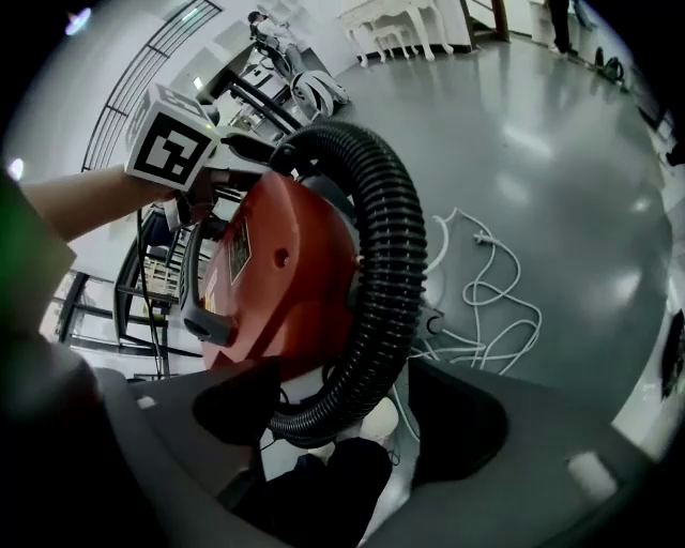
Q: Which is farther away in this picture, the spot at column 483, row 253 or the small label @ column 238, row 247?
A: spot at column 483, row 253
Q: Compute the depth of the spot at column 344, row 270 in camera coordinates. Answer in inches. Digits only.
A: 4.9
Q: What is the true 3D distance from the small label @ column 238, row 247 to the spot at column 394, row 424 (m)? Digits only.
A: 0.583
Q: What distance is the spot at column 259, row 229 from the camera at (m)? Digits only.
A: 0.120
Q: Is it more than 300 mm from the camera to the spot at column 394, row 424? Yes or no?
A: Yes
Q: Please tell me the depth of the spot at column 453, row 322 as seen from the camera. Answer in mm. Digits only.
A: 389
